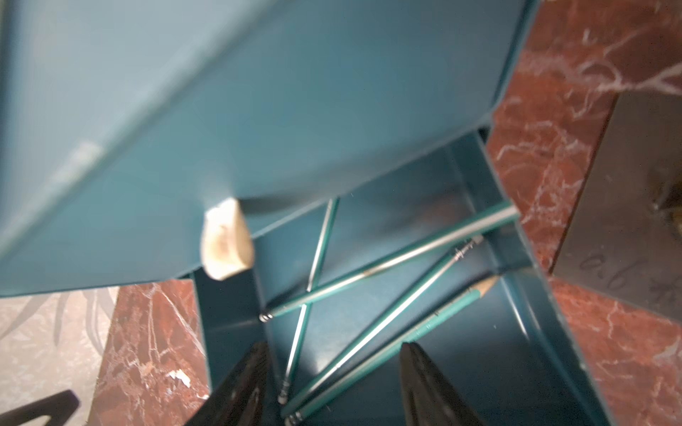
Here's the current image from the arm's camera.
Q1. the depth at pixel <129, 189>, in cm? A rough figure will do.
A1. 6 centimeters

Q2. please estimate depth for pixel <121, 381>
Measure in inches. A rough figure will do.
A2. 16 inches

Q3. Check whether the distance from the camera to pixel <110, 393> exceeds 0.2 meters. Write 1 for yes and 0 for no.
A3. 1

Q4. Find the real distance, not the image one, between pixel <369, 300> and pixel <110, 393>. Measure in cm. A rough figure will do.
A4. 54 centimeters

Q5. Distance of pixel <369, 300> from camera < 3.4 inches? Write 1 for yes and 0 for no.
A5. 0

